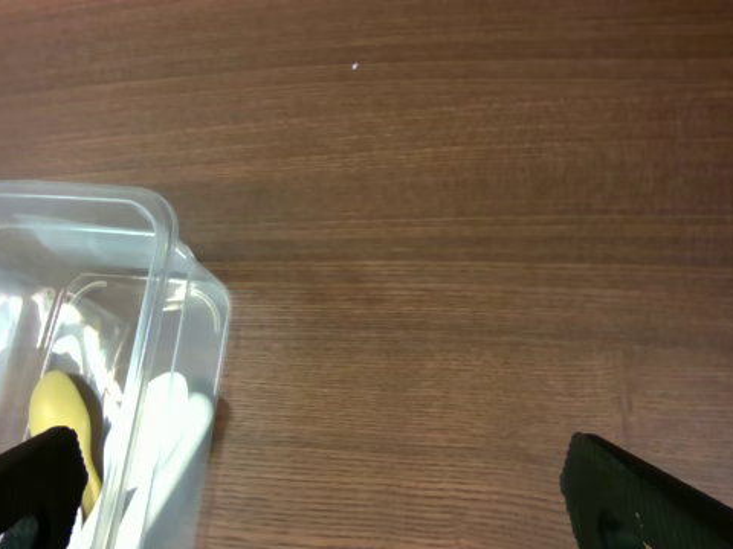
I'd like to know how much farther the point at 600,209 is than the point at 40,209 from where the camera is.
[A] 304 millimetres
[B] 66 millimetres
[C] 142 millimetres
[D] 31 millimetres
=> [B]
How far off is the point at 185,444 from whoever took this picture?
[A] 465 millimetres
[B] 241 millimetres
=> [B]
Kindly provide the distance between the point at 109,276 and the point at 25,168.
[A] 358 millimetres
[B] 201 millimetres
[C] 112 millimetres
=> [C]
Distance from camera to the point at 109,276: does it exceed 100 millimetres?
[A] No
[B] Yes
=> [B]
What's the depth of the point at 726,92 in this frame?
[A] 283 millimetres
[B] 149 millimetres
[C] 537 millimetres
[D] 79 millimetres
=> [A]
